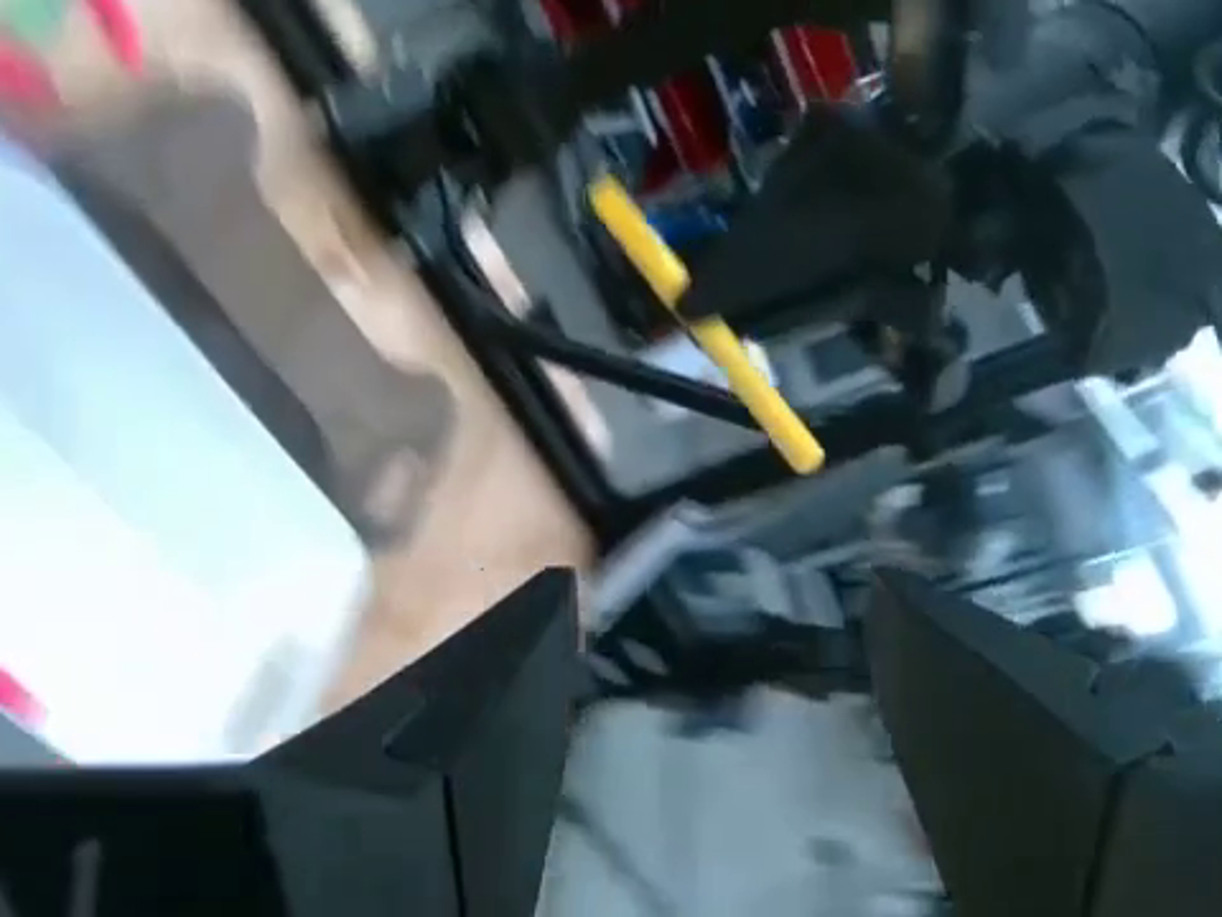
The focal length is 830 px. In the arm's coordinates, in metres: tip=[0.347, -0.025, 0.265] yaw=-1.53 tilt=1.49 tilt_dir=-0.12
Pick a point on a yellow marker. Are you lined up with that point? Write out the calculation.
Yellow marker: at (622, 215)
Where the gripper would land if it went straight down: left of the picture
Error right in the picture ≈ -0.019 m (measured in the arm's xy plane; from this camera angle, the point appears right of the landing spot)
Error up in the picture ≈ 0.176 m
Picture right, in the arm's axes = (cos(yaw), sin(yaw)) = (cos(-1.53), sin(-1.53)) = (0.041, -0.999)
Picture up, in the arm's axes = (-sin(yaw), cos(yaw)) = (0.999, 0.041)
Move = error right · picture right + error up · picture up = -0.019 · (0.041, -0.999) + 0.176 · (0.999, 0.041) = (0.175, 0.026) m
New position = tip + move = (0.347, -0.025) + (0.175, 0.026) = (0.522, 0.001) m
Length of the move = √(0.175² + 0.026²) = 0.177 m
Lined up (within 0.02 m)? 0.177 ≥ 0.02, so no
